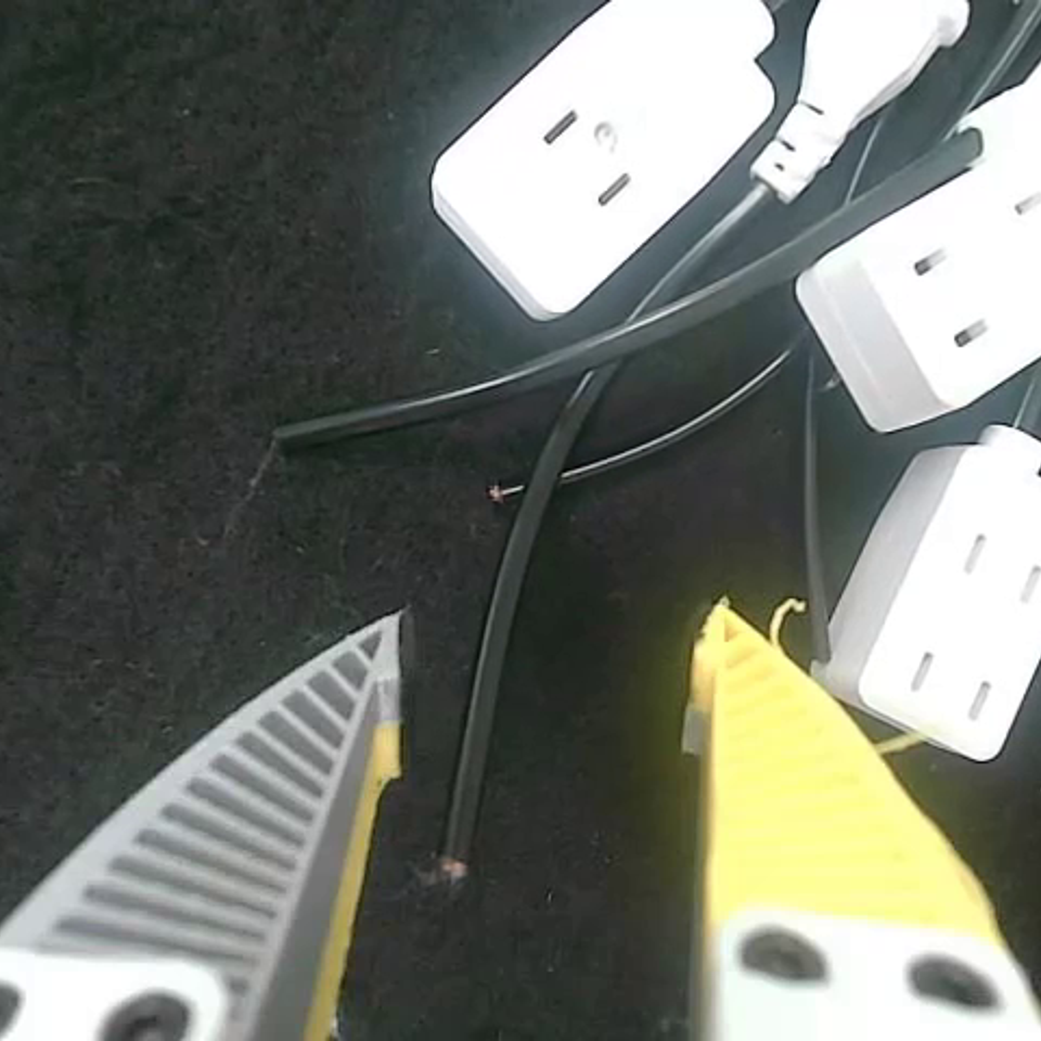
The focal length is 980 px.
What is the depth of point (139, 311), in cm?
15.8
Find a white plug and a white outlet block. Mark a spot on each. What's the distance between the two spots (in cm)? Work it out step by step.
White plug: at (864, 48), depth: about 15.7 cm
White outlet block: at (955, 593), depth: about 15.8 cm
Difference in the image plane: about 8.7 cm
Depth difference = 15.8 - 15.7 = 0.1 cm
Total distance = sqrt(difference in the image plane^2 + depth difference^2) = sqrt(8.7^2 + 0.1^2) = 8.7 cm
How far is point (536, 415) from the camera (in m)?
0.17
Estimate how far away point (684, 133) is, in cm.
14.5
